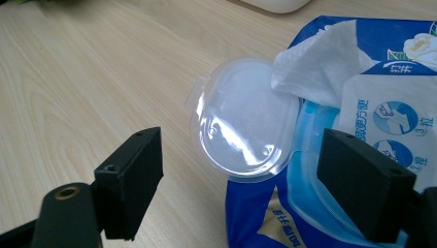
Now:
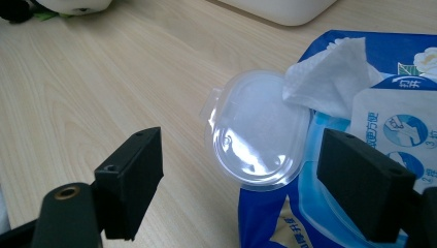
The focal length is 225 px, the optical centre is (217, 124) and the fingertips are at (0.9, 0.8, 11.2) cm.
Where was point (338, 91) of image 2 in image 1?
[327, 79]
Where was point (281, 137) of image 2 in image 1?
[270, 127]
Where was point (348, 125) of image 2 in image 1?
[338, 114]
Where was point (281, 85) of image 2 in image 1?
[270, 73]
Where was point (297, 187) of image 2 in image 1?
[286, 178]
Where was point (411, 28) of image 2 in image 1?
[400, 16]
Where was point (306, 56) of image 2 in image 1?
[295, 42]
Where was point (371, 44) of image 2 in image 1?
[360, 31]
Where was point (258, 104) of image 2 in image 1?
[246, 93]
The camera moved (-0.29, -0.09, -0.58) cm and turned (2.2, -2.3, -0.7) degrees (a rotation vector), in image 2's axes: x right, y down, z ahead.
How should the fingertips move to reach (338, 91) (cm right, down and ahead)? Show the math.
In image 1: (327, 79)
Lens distortion: small
With the camera's turn undone = (327, 79) rotated by (-2.2, 2.3, 0.7) degrees = (338, 89)
Shift in y = 89 - 91 = -2 px, too small to triangulate
Depth ≈ 12.8 cm
Right of the camera = (x - centre x) × depth / focal length = (338 - 217) × 12.8 / 225 = 6.9 cm
Down from the camera = (y - centre y) × depth / focal length = (91 - 124) × 12.8 / 225 = -1.9 cm
From the fingertips = (right, down, depth) - fingertips = (6.9, -1.9, 12.8) - (0.9, 0.8, 11.2) = (6.0, -2.7, 1.6) cm
If I closed now, would that point be between the fingertips? no
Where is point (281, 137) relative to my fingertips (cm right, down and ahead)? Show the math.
In image 1: (270, 127)
Lens distortion: small
With the camera's turn undone = (270, 127) rotated by (-2.2, 2.3, 0.7) degrees = (280, 136)
Shift in x = 280 - 281 = -1 px, too small to triangulate
Depth ≈ 14.1 cm
Right of the camera = (x - centre x) × depth / focal length = (281 - 217) × 14.1 / 225 = 4.0 cm
Down from the camera = (y - centre y) × depth / focal length = (137 - 124) × 14.1 / 225 = 0.8 cm
From the fingertips = (right, down, depth) - fingertips = (4.0, 0.8, 14.1) - (0.9, 0.8, 11.2) = (3.1, 0.0, 2.9) cm
If I closed now, would that point be between the fingertips? no
